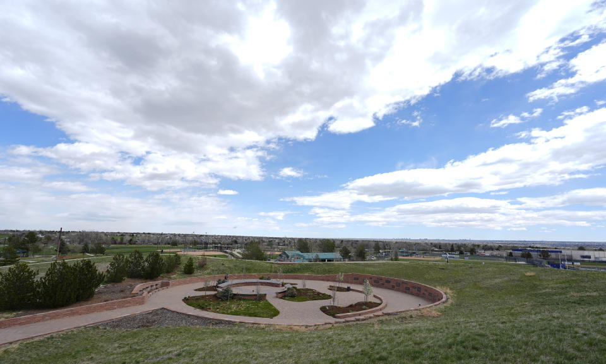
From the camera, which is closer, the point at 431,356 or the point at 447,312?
the point at 431,356

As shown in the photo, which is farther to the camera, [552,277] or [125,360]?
[552,277]

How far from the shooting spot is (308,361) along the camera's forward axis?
365 inches

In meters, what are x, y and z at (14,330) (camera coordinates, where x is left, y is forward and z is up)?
(16.15, 15.20, -8.35)

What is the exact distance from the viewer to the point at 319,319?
18562 mm

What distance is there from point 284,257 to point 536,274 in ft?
177

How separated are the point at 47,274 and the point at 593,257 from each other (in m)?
95.1

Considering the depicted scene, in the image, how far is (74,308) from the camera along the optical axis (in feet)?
60.2

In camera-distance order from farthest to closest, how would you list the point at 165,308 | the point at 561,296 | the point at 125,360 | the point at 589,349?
the point at 165,308, the point at 561,296, the point at 125,360, the point at 589,349

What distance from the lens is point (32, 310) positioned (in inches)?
744

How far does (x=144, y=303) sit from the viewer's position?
72.2 ft

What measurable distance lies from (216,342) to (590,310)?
17.4 m

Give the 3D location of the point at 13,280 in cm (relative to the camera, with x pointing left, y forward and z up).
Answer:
(1996, 1870, -679)

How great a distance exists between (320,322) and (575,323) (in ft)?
40.1

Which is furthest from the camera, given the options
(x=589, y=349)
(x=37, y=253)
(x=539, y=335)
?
(x=37, y=253)

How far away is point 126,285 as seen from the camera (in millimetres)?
27719

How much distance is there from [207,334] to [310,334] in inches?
223

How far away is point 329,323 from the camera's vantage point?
1641cm

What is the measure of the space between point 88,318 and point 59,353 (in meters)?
5.91

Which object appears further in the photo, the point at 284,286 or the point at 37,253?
the point at 37,253

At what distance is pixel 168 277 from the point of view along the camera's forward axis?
33.0 meters

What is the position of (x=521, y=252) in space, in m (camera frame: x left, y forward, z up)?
(-63.53, 78.75, -20.53)

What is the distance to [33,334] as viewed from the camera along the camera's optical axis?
48.1 feet
